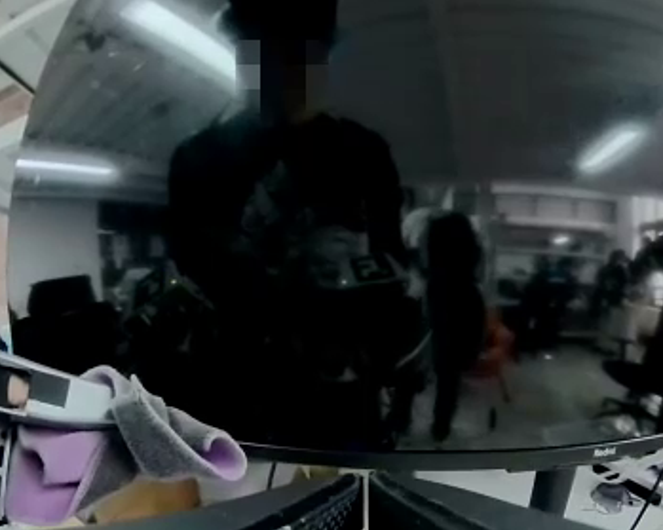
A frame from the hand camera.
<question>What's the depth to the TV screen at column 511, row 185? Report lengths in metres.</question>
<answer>0.155 metres, roughly.</answer>
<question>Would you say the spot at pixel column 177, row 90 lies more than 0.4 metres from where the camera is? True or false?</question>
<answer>false</answer>
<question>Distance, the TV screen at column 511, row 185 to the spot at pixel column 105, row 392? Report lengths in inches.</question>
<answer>Around 11.4 inches, point to point.</answer>
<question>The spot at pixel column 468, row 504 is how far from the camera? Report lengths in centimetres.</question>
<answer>It's about 5.6 centimetres away.</answer>
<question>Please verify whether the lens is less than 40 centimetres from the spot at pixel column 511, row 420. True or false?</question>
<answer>true</answer>
